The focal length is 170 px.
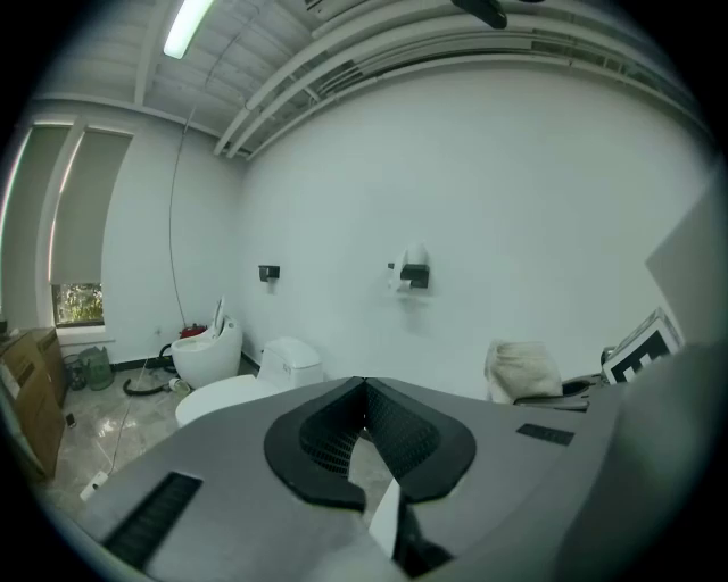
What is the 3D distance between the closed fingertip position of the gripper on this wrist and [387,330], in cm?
79.2

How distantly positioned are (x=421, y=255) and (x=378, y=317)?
0.39 metres

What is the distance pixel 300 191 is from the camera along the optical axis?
1214 millimetres

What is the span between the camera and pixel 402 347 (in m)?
0.84

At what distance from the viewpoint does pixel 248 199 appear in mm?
1718

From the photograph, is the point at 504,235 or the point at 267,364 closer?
the point at 504,235

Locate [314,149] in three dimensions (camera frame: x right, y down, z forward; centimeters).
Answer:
(-41.1, -115.8, 115.0)

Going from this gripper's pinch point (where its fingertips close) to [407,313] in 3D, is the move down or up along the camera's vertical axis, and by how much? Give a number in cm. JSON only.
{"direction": "down", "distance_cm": 6.0}

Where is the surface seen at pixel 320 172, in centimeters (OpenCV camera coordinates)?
(-32.9, -87.7, 110.9)

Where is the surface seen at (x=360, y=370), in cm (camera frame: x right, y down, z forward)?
(-2.7, 47.4, 96.1)

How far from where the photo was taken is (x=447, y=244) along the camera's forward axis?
0.73 m

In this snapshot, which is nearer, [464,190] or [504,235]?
[504,235]

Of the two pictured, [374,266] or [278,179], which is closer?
[374,266]

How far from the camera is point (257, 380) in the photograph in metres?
0.79

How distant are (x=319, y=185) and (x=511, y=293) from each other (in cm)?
132.7

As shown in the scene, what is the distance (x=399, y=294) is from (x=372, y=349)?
0.34 metres

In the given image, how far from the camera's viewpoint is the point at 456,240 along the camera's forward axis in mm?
706

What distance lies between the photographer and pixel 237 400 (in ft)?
2.00

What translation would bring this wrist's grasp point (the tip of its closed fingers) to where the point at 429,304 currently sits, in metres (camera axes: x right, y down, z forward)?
(0.295, 0.012, 0.663)

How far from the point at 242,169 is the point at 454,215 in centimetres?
269.6

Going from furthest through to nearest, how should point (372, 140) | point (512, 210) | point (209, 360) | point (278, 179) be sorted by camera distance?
point (278, 179) → point (209, 360) → point (372, 140) → point (512, 210)

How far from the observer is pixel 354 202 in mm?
964

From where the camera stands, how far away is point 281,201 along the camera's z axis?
1342 mm

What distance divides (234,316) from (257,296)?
74.1cm

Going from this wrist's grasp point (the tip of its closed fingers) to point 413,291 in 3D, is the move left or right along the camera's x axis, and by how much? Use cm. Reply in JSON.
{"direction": "right", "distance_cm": 22.8}

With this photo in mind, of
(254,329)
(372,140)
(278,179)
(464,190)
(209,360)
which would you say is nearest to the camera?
(464,190)

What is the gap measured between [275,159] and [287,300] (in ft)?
4.99
